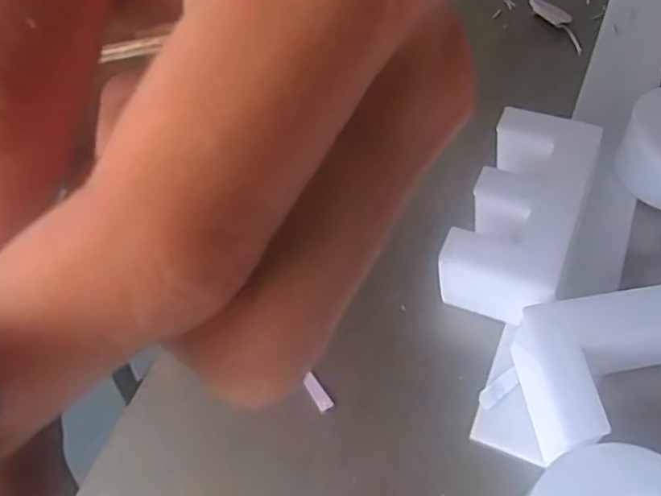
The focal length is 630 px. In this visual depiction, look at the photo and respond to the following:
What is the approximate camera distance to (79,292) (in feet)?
0.193

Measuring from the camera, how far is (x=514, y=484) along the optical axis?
0.283m

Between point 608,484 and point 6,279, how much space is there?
23.9 centimetres

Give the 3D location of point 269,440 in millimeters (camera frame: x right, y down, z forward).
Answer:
(-23, 80, 303)

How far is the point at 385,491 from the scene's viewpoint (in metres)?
0.290

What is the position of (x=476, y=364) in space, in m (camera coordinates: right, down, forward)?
(0.073, 0.053, 0.311)

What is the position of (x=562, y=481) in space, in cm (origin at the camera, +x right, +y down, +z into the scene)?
(8.9, 8.5, 24.5)

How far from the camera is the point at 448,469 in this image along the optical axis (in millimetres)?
291

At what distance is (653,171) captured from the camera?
0.320 metres

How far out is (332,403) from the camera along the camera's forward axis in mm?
311

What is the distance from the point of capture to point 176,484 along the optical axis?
0.298 meters

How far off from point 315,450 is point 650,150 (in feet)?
0.748

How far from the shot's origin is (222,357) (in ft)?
0.240

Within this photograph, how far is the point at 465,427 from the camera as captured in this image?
0.298 metres
